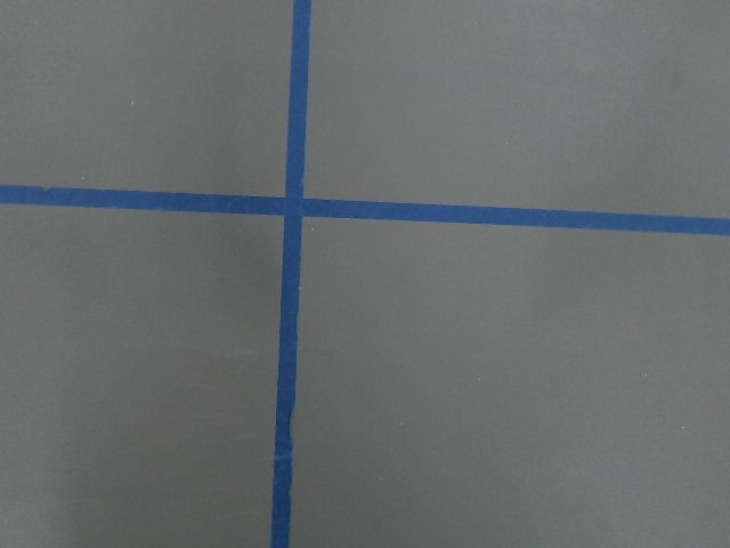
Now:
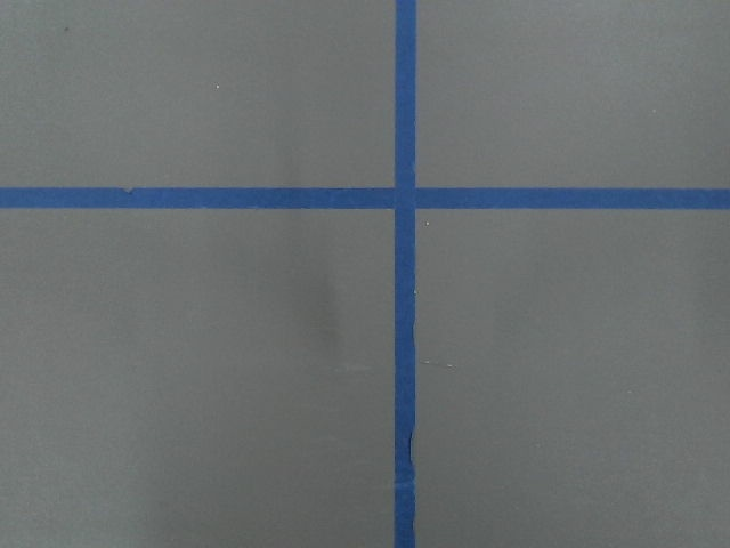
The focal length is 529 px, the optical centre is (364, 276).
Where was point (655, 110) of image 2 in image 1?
[507, 142]
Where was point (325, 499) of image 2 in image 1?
[212, 469]
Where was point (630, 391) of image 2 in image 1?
[480, 378]
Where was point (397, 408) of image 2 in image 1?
[279, 389]
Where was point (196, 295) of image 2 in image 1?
[104, 284]
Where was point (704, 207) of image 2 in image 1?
[546, 225]
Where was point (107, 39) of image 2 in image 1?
[35, 55]
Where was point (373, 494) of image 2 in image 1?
[255, 465]
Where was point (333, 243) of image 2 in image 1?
[229, 243]
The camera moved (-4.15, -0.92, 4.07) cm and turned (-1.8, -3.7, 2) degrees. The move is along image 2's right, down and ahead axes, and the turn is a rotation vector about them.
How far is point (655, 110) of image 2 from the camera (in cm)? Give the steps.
Match in image 1: (507, 142)
Lens distortion: small
Corrected for the turn = (507, 142) rotated by (1.8, 3.7, -2) degrees = (541, 116)
Shift in x = 541 - 655 = -114 px
Pixels from centre = 541 - 364 = 177 px
Depth = (focal length · move right - pixels from centre · move ahead) / shift = (529 · (-4.15) - 177 · 4.07) / (-114) = (-2195.35 - 720.39) / (-114) = -2915.74 / (-114) = 25.6 cm
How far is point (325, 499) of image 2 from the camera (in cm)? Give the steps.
Match in image 1: (212, 469)
Lens distortion: small
Corrected for the turn = (212, 469) rotated by (1.8, 3.7, -2) degrees = (256, 452)
Shift in x = 256 - 325 = -69 px
Pixels from centre = 256 - 364 = -108 px
Depth = (focal length · move right - pixels from centre · move ahead) / shift = (529 · (-4.15) - (-108) · 4.07) / (-69) = (-2195.35 - (-439.56)) / (-69) = -1755.79 / (-69) = 25.4 cm
